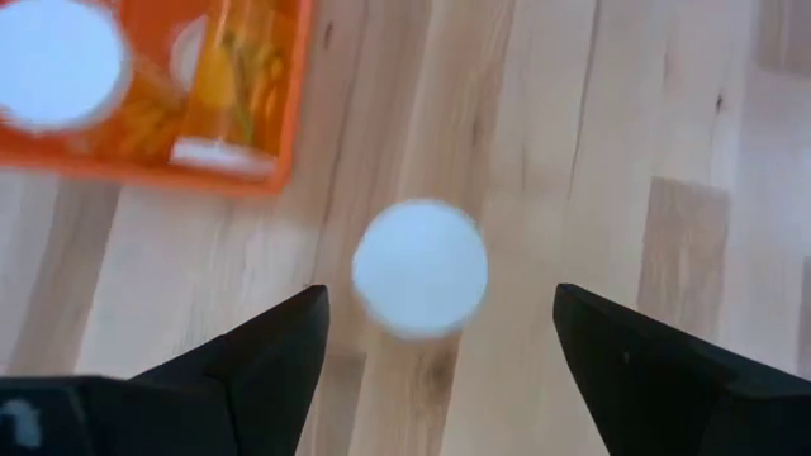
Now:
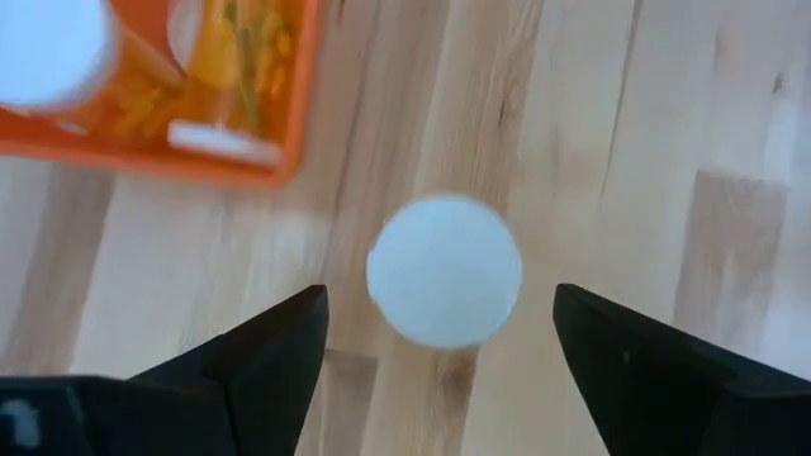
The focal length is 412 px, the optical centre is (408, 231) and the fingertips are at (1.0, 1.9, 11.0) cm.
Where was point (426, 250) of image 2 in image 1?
[405, 248]
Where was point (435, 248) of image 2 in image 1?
[413, 247]
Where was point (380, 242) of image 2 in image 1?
[365, 243]
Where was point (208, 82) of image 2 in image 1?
[207, 103]
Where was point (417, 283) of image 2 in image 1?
[398, 278]
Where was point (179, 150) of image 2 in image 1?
[179, 166]
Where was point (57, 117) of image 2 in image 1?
[68, 136]
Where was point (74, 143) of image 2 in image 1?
[84, 160]
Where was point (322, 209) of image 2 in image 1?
[313, 216]
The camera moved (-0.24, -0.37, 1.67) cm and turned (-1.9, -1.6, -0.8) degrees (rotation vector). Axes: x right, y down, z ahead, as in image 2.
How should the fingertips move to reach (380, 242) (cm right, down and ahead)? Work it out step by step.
In image 1: (365, 243)
Lens distortion: small
Corrected for the turn = (365, 243) rotated by (1.9, 1.6, 0.8) degrees = (377, 229)
Shift in y = 229 - 242 = -13 px
Pixels from centre = 229 - 231 = -2 px
Depth = (focal length * move down - pixels from centre * move ahead) / shift = (412 * (-0.37) - (-2) * 1.67) / (-13) = (-152.44 - (-3.34)) / (-13) = -149.1 / (-13) = 11.5 cm
Right of the camera = (x - centre x) * depth / focal length = (380 - 408) * 11.5 / 412 = -0.8 cm
Down from the camera = (y - centre y) * depth / focal length = (242 - 231) * 11.5 / 412 = 0.3 cm
Offset = (right, down, depth) - fingertips = (-0.8, 0.3, 11.5) - (1.0, 1.9, 11.0) = (-1.8, -1.6, 0.5) cm
Would closing now pinch that exact spot? maybe
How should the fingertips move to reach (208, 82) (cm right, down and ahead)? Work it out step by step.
In image 1: (207, 103)
Lens distortion: small
Corrected for the turn = (207, 103) rotated by (1.9, 1.6, 0.8) degrees = (221, 87)
Shift in x = 221 - 208 = 13 px
Pixels from centre = 221 - 408 = -187 px
Depth = (focal length * move right - pixels from centre * move ahead) / shift = (412 * (-0.24) - (-187) * 1.67) / 13 = (-98.88 - (-312.29)) / 13 = 213.41 / 13 = 16.4 cm
Right of the camera: about -8.1 cm
Down from the camera: about -6.0 cm
Offset = (right, down, depth) - fingertips = (-8.1, -6.0, 16.4) - (1.0, 1.9, 11.0) = (-9.1, -7.9, 5.4) cm
Would closing now pinch that exact spot? no
